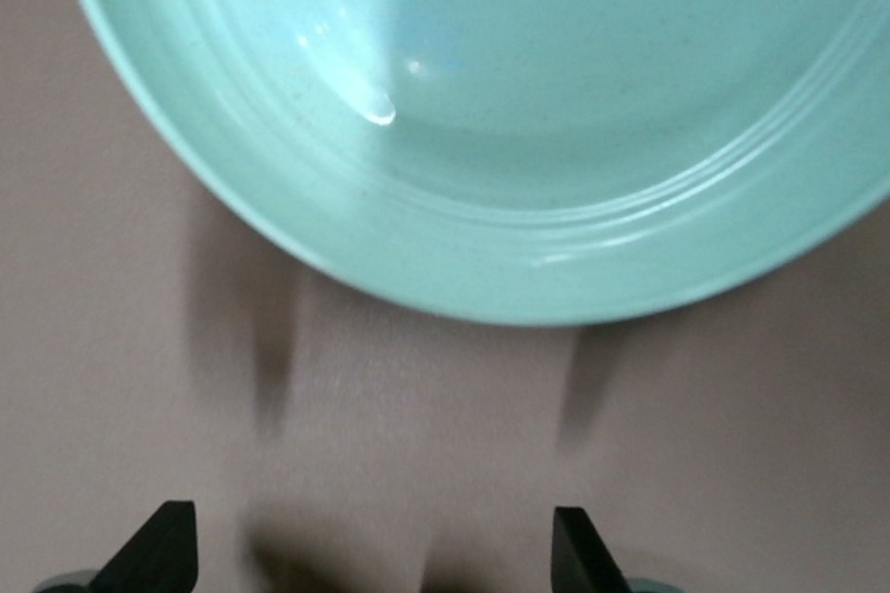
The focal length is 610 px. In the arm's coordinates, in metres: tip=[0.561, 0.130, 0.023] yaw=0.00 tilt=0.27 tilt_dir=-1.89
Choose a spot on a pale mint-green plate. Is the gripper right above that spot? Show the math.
Pale mint-green plate: pixel (510, 125)
Spot straight below the gripper: (389, 473)
Gap right in the image ~ 0.035 m
Gap up in the image ~ 0.106 m
Image right, in the arm's axes = (cos(yaw), sin(yaw)) = (cos(0.00), sin(0.00)) = (1.000, 0.000)
Image up, in the arm's axes = (-sin(yaw), cos(yaw)) = (0.000, 1.000)
Move = gap right * image right + gap up * image up = 0.035 * (1.000, 0.000) + 0.106 * (0.000, 1.000) = (0.035, 0.106) m
Goal = tip + move = (0.561, 0.130) + (0.035, 0.106) = (0.596, 0.236) m
Length of the move = sqrt(0.035**2 + 0.106**2) = 0.112 m
Lined up (within 0.02 m)? 0.112 >= 0.02, so no
